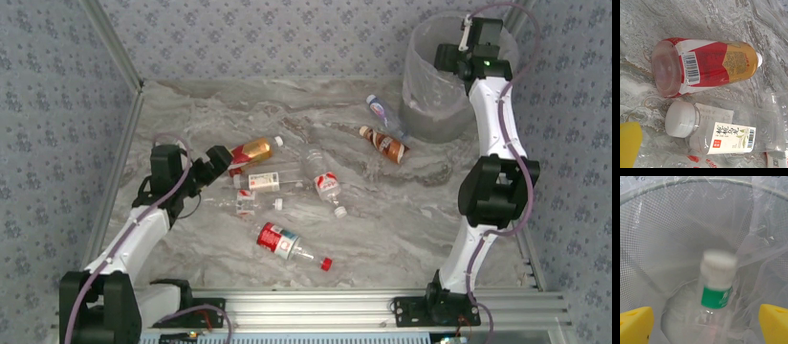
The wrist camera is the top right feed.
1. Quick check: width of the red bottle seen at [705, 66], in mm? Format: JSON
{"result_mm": 56}
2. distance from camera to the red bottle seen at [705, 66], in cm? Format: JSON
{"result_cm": 17.4}
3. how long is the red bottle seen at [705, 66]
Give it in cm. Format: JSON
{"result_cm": 14.6}
